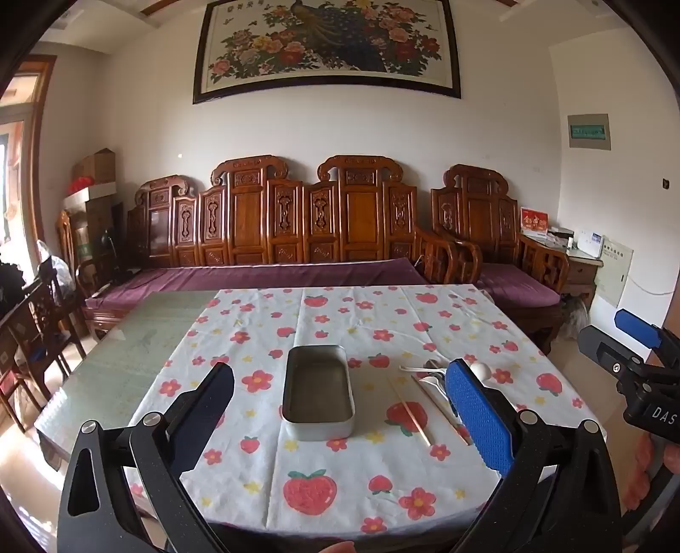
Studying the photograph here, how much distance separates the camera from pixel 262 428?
1.350ft

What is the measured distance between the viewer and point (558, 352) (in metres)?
1.253

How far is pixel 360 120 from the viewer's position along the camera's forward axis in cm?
138.0

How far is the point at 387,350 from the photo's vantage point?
62.6 centimetres

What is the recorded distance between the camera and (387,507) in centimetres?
27.5

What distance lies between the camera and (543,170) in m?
1.449

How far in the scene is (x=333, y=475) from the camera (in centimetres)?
33.1

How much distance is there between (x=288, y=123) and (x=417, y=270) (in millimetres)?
1203

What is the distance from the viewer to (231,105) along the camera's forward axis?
1.294 m

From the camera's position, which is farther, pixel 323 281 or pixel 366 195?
pixel 366 195

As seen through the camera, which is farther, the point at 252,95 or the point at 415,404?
the point at 252,95

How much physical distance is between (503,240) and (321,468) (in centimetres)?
180.2

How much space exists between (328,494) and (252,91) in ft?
6.275

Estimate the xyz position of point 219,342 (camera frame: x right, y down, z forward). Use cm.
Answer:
(-32.6, 14.3, 64.8)

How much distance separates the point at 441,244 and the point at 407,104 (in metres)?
0.999

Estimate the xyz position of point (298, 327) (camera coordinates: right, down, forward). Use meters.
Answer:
(-0.114, 0.106, 0.723)

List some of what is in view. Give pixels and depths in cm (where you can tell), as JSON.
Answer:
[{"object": "strawberry-print tablecloth", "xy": [340, 481], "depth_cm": 32.2}, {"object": "glass-topped table", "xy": [128, 353]}, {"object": "empty rectangular metal tin", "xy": [319, 394], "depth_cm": 49.6}]

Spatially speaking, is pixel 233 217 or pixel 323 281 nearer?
pixel 323 281
